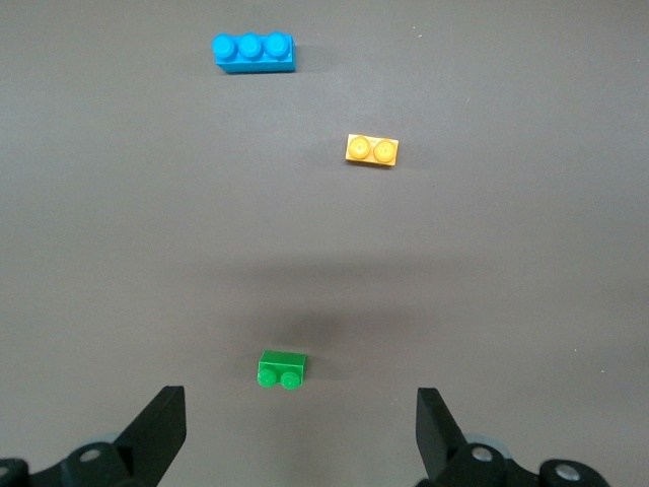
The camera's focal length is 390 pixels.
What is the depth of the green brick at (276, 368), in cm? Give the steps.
Physical size ≈ 6.2 cm
Edge pixels: (259, 367), (303, 372)
Size in the image = √((303 - 259)² + (372 - 367)²) = 44 px
Distance = focal length × physical size / size in the image = 390 × 6.2 / 44 = 55.0 cm
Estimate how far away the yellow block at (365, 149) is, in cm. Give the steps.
Physical size ≈ 5.9 cm
Edge pixels: (347, 147), (396, 153)
Size in the image = √((396 - 347)² + (153 - 147)²) = 49 px
Distance = focal length × physical size / size in the image = 390 × 5.9 / 49 = 47.0 cm
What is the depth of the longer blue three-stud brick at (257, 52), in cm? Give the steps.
Physical size ≈ 9.5 cm
Edge pixels: (214, 54), (294, 51)
Size in the image = √((294 - 214)² + (54 - 51)²) = 80 px
Distance = focal length × physical size / size in the image = 390 × 9.5 / 80 = 46.3 cm
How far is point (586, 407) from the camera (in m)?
0.578
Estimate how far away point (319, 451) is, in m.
0.609
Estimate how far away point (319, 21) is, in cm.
49.7
